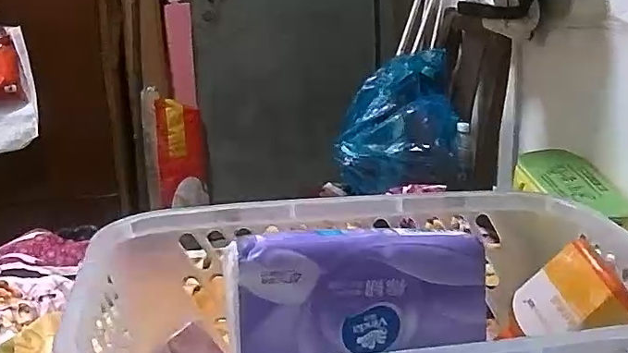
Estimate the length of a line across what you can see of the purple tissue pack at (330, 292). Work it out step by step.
Physical size ≈ 11.4 cm
Opposite edges: (238, 300), (484, 279)
Apparent size = √((484 − 238)² + (300 − 279)²) = 247 px
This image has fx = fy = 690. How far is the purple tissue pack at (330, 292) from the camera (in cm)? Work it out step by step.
Distance from the camera = focal length × physical size ÷ apparent size = 690 × 11.4 ÷ 247 = 31.8 cm
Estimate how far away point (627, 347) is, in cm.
24.7
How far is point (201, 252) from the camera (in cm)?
38.2
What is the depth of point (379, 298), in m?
0.31
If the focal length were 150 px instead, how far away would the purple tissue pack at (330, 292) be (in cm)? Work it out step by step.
Distance from the camera = focal length × physical size ÷ apparent size = 150 × 11.4 ÷ 247 = 6.9 cm
